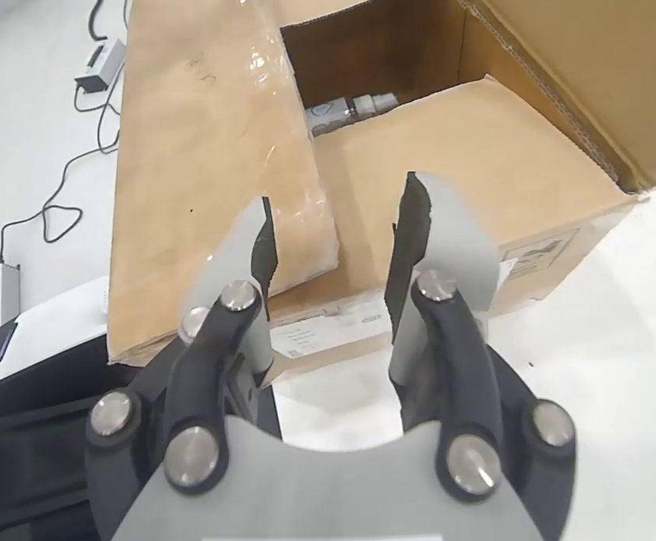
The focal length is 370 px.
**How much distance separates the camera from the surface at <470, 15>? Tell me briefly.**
About 20.4 cm.

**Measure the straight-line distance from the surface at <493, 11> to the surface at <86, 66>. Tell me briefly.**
~174.9 cm

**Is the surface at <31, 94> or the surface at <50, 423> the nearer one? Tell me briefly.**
Going with the surface at <50, 423>.

